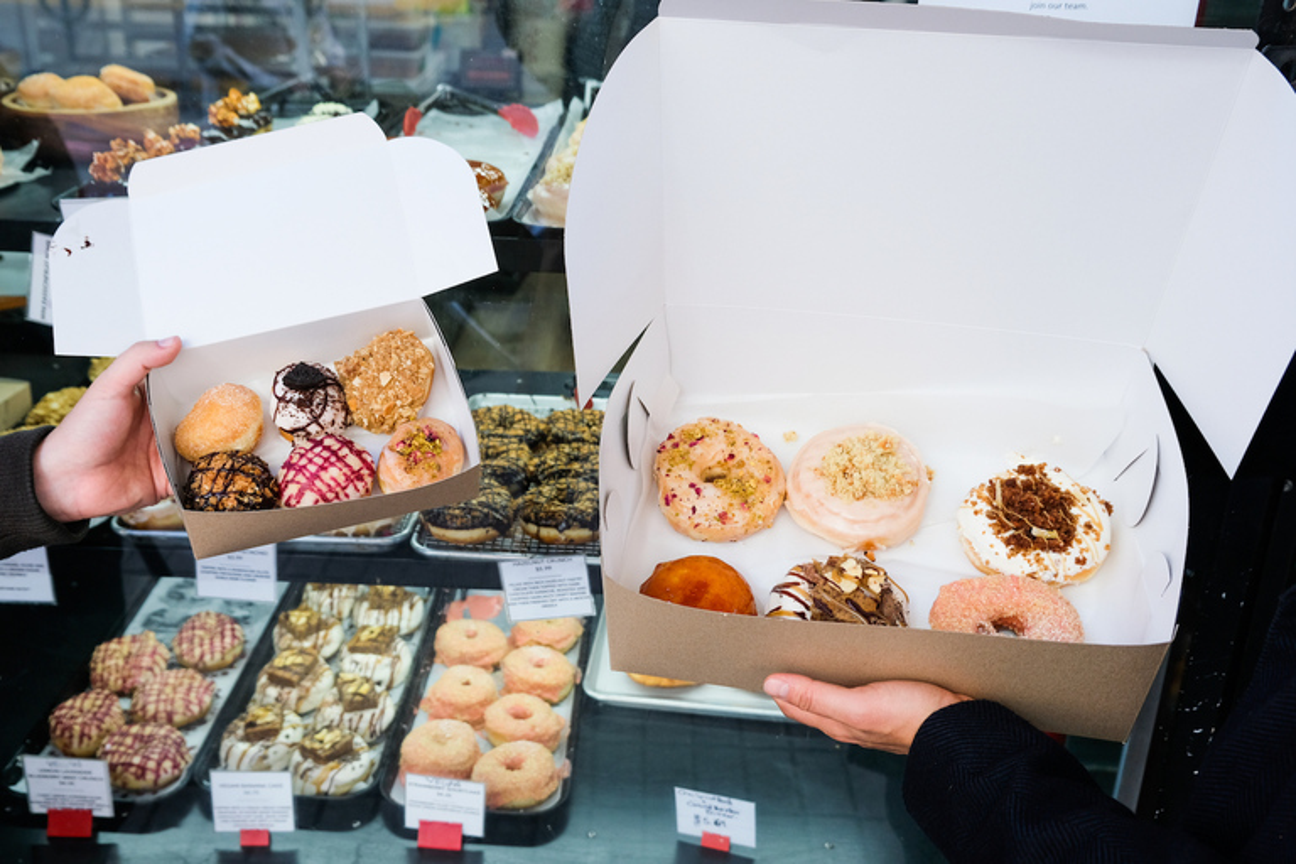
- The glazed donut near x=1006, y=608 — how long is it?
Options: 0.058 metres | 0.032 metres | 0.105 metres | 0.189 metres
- 0.105 metres
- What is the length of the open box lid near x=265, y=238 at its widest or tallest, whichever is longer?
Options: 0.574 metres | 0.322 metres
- 0.322 metres
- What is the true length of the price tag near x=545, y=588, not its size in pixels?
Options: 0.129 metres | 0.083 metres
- 0.083 metres
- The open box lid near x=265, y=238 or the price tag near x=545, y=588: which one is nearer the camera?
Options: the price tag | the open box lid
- the open box lid
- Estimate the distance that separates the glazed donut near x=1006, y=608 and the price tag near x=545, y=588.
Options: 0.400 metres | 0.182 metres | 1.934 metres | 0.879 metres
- 0.400 metres
